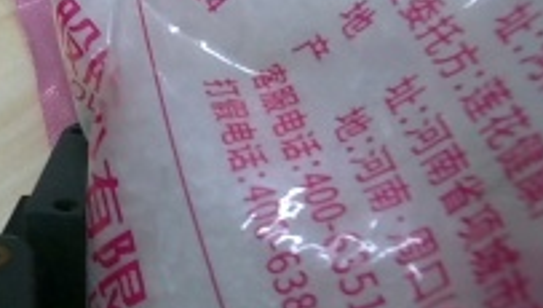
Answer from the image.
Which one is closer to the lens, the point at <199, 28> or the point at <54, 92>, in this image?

the point at <199, 28>

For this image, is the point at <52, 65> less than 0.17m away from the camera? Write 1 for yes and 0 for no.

1

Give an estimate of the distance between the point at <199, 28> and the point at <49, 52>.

0.052m

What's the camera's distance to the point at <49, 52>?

0.130m

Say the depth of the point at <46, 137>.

0.120m

